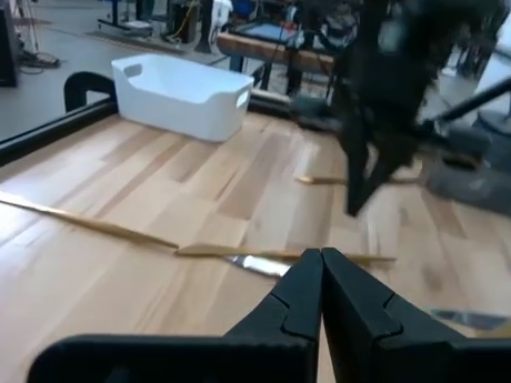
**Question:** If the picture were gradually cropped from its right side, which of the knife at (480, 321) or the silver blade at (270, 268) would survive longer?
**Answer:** The silver blade.

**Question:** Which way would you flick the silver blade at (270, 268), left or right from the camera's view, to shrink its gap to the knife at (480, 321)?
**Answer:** Right.

